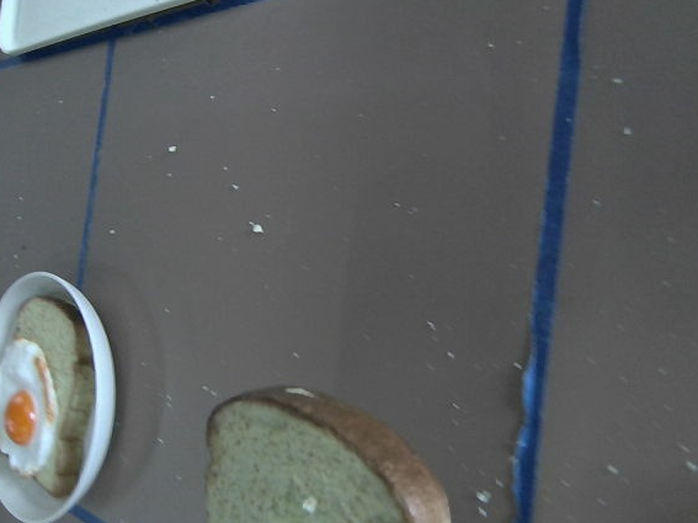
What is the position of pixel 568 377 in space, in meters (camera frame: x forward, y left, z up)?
(0.251, -0.098, -0.052)

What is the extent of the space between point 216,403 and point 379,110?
218 mm

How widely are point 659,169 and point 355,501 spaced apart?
0.187m

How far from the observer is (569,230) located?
25.7cm

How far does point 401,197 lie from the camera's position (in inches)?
12.25

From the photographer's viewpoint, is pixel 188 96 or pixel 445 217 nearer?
pixel 445 217

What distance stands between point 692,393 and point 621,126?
0.116 meters

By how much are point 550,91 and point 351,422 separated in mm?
191

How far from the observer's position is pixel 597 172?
0.252 metres

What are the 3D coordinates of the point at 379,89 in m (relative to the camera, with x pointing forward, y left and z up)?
(0.326, -0.018, 0.098)

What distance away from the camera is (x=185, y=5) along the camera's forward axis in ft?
1.458

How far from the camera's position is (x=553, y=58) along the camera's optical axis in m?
0.269

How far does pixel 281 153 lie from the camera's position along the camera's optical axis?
14.48 inches

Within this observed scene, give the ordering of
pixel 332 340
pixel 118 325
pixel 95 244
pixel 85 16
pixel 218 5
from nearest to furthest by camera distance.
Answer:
pixel 332 340
pixel 218 5
pixel 118 325
pixel 95 244
pixel 85 16

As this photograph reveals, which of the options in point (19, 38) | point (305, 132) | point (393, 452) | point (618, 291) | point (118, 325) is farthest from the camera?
point (19, 38)

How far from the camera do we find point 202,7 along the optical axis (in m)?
0.431

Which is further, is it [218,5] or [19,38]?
[19,38]

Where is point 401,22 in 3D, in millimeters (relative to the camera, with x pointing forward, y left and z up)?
(322, -30, 135)

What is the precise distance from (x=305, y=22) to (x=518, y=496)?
30.1 centimetres

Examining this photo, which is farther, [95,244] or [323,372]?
[95,244]

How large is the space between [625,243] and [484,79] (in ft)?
0.357

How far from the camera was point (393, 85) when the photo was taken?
32.1 cm

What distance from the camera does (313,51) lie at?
35.9 cm
